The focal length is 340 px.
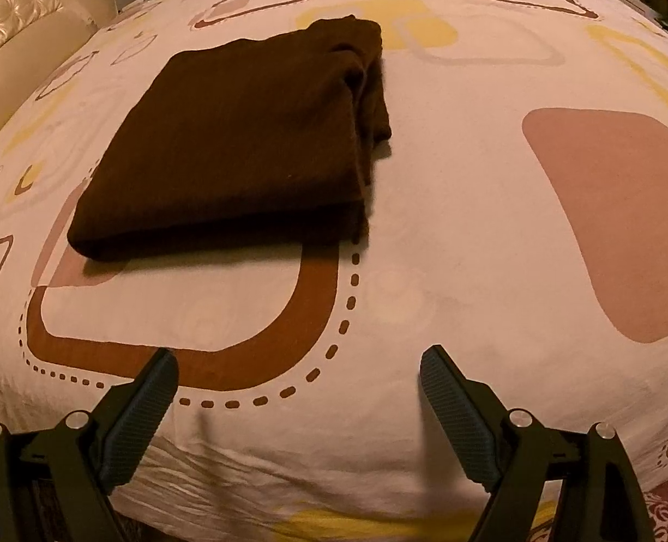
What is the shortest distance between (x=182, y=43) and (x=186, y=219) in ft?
1.542

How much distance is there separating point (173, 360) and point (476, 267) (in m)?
0.135

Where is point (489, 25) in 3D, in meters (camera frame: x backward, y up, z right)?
(-0.282, 0.280, 0.192)

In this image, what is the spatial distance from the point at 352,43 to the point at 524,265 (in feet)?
0.576

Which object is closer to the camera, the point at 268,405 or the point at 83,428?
the point at 83,428

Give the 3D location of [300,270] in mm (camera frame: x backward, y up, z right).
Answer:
(-163, 0, -16)

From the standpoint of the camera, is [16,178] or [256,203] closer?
[256,203]

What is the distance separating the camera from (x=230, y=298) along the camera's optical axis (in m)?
0.162

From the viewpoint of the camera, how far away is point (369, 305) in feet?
0.486

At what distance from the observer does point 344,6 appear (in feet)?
1.207

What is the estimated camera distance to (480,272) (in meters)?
0.146

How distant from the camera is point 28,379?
0.507 ft

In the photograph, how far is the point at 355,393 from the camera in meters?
0.130

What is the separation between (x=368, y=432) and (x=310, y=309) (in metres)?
0.061

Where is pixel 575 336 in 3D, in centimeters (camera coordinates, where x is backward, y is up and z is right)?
(-12.0, -3.0, 10.9)

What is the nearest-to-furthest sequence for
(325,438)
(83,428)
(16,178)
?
(83,428)
(325,438)
(16,178)

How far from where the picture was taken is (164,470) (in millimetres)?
128

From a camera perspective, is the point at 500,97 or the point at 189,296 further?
the point at 500,97

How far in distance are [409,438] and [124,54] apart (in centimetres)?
84.0

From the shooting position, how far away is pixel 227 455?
0.126 m

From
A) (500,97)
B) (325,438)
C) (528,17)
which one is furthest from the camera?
(528,17)

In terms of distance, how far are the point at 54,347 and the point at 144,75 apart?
0.425m

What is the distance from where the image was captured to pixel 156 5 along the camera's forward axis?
914 mm
